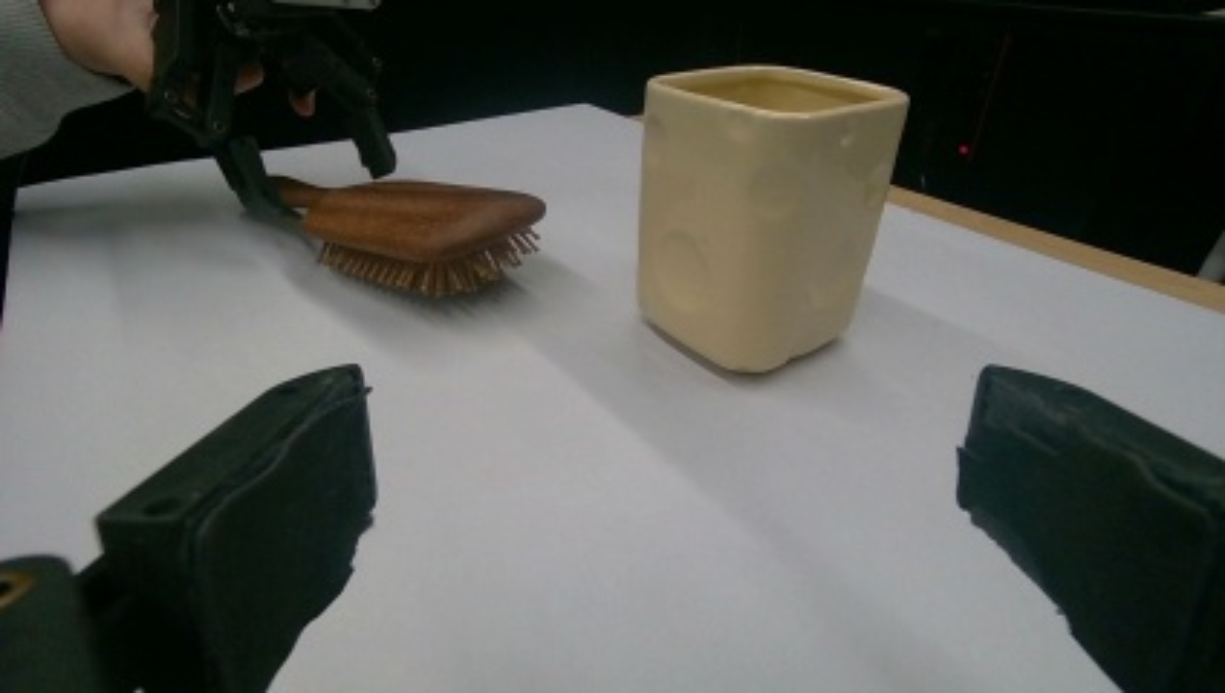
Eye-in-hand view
- To get the hairbrush to the horizontal middle of the wrist-camera image, which way does it need to be moved sideways?
- Right.
- With the gripper fingers opening to 22 cm, is the cream square cup too wide to fit between them?
- No.
- in the frame, does the cream square cup sit left or right of the hairbrush?
- Right.
